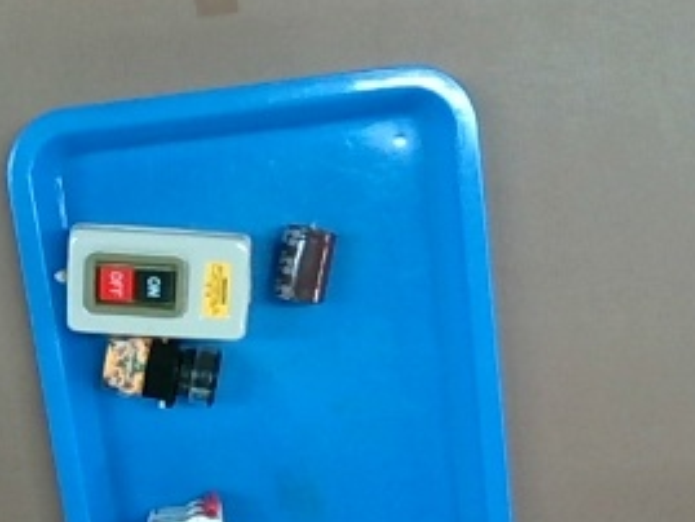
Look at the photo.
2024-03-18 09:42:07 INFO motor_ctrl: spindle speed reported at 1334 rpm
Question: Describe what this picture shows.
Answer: A blue tray on a brownish surface holds a grey on/off switch box, a dark cylindrical component, a black part with a patterned orange end, and a partly visible white and red item at the bottom edge.

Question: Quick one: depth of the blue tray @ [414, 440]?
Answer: approximately 61.7 cm

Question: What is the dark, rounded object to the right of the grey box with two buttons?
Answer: A brown cylindrical capacitor

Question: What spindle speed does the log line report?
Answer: 1334 rpm

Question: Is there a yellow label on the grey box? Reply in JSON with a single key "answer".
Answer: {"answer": "yes"}

